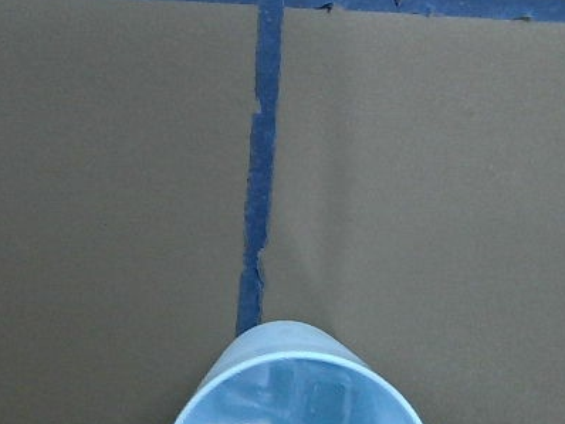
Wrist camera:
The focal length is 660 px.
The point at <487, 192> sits 26.0 centimetres from the camera.
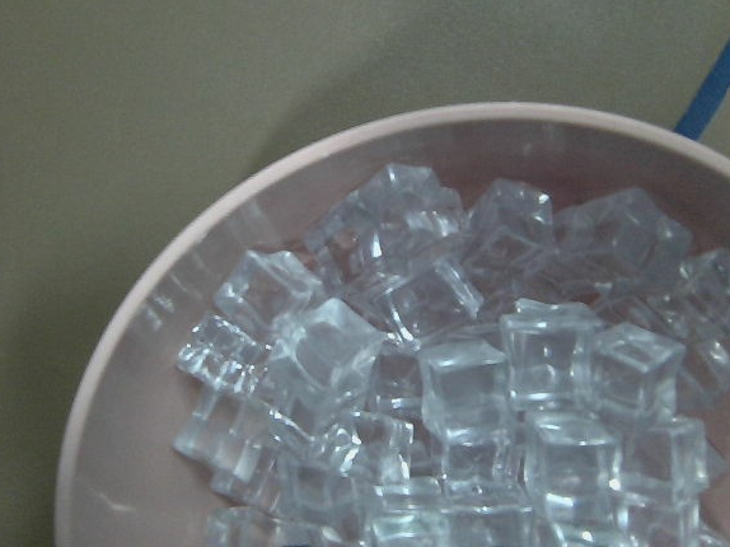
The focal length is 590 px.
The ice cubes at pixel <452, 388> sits 16.8 centimetres from the camera.
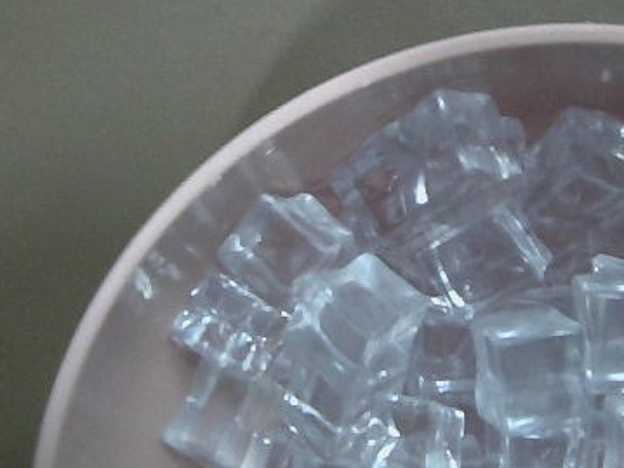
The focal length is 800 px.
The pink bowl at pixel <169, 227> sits 14.7 centimetres from the camera.
